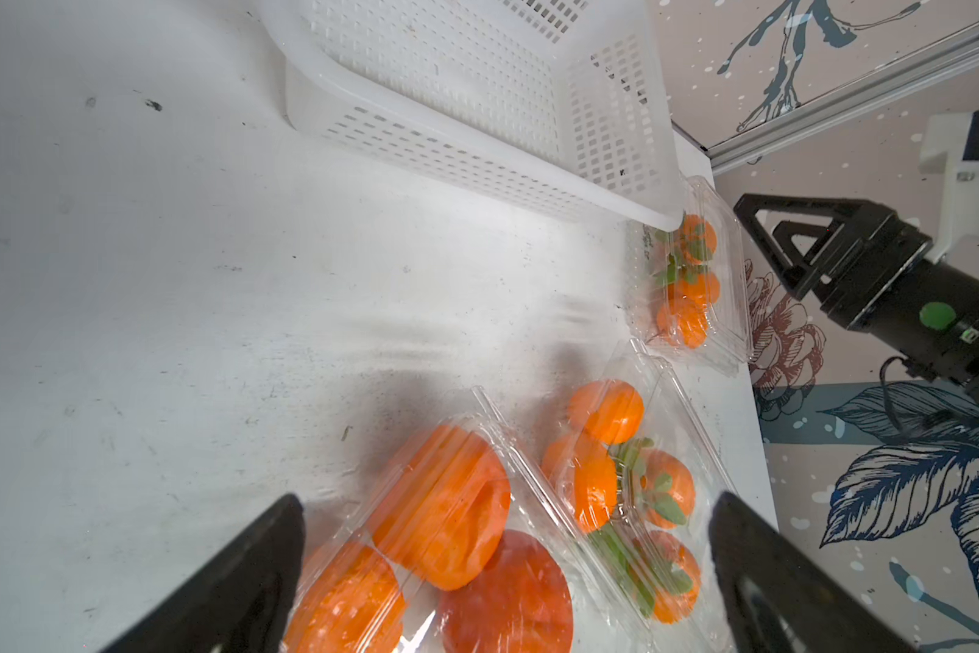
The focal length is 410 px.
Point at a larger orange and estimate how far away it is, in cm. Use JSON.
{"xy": [436, 524], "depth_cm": 19.9}
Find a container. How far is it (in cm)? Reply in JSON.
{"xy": [465, 39], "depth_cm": 38.1}
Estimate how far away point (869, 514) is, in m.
0.59
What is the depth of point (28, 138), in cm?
17.9
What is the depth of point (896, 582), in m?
0.56
